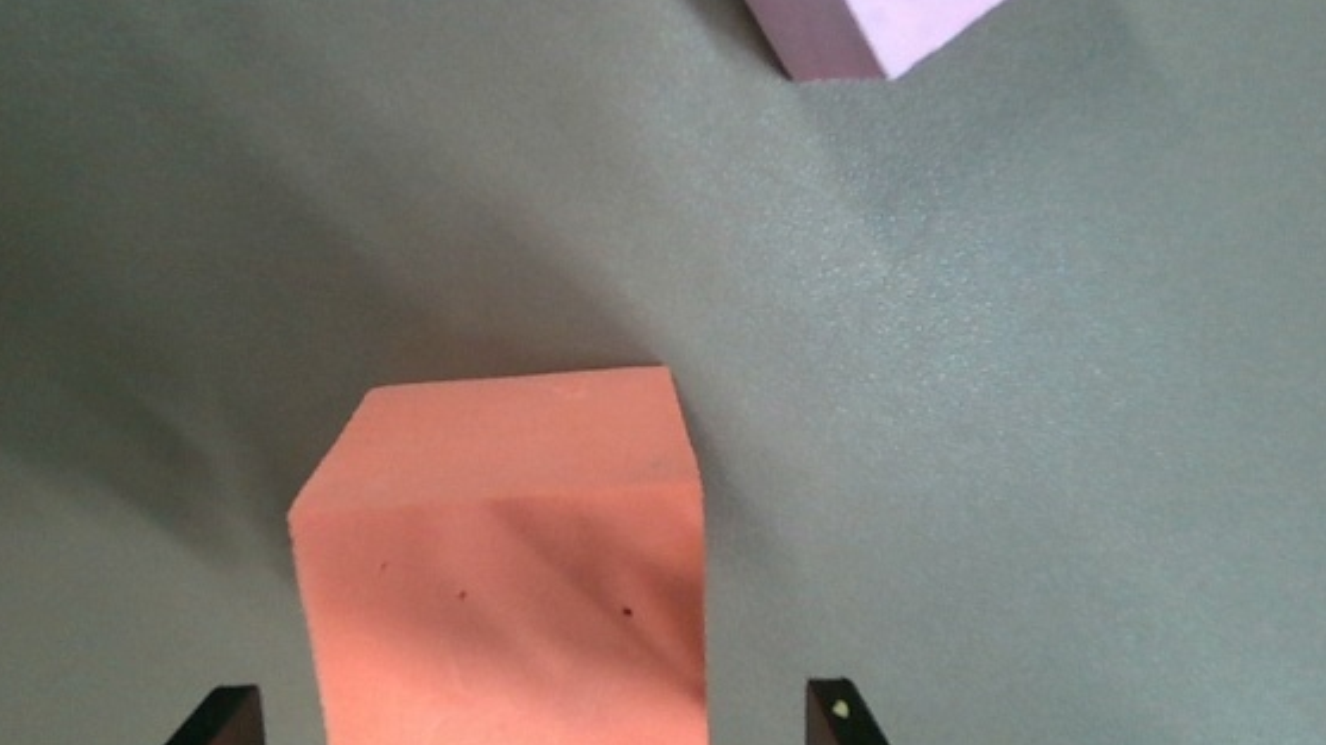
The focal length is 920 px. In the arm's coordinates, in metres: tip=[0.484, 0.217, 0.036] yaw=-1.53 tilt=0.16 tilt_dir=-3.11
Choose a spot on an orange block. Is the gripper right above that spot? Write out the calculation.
Orange block: pixel (510, 600)
Going straight down, the gripper lands at: (537, 693)
Offset right in the image ~ -0.003 m
Offset up in the image ~ 0.027 m
Image right, in the arm's axes = (cos(yaw), sin(yaw)) = (cos(-1.53), sin(-1.53)) = (0.041, -0.999)
Image up, in the arm's axes = (-sin(yaw), cos(yaw)) = (0.999, 0.041)
Move = offset right * image right + offset up * image up = -0.003 * (0.041, -0.999) + 0.027 * (0.999, 0.041) = (0.027, 0.004) m
Goal = tip + move = (0.484, 0.217) + (0.027, 0.004) = (0.511, 0.221) m
Length of the move = sqrt(0.027**2 + 0.004**2) = 0.027 m
Lined up (within 0.02 m)? 0.027 >= 0.02, so no
